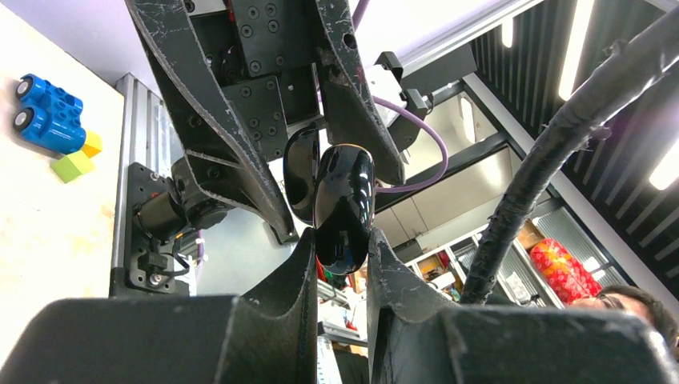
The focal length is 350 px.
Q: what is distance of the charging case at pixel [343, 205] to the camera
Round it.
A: around 5 in
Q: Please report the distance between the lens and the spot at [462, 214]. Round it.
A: around 167 in
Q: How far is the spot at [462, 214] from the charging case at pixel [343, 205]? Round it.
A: around 172 in
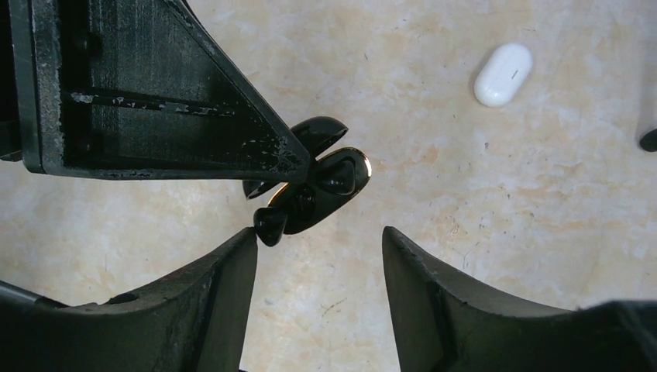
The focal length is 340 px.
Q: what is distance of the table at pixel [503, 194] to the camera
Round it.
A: around 13 in
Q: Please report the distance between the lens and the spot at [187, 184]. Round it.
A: around 15 in
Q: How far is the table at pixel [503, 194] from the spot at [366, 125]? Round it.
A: around 6 in
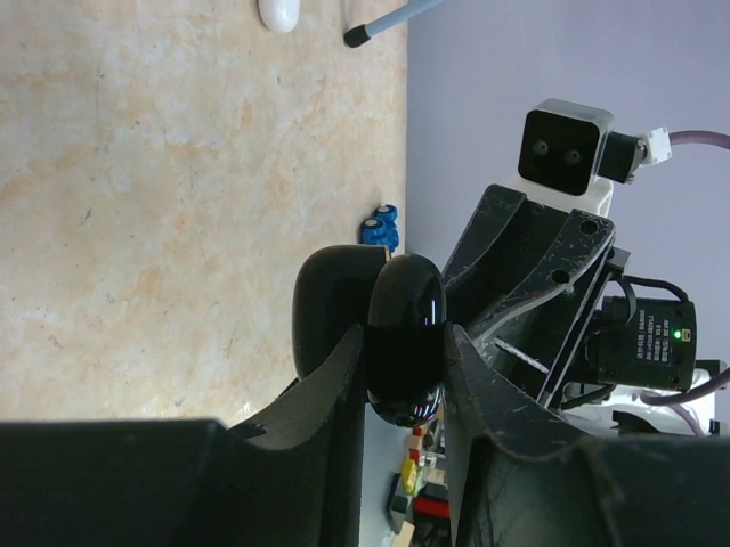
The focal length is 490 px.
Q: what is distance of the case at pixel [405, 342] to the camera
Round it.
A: around 5 in
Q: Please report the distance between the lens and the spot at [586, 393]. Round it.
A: around 13 in
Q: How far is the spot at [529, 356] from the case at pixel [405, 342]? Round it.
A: around 4 in
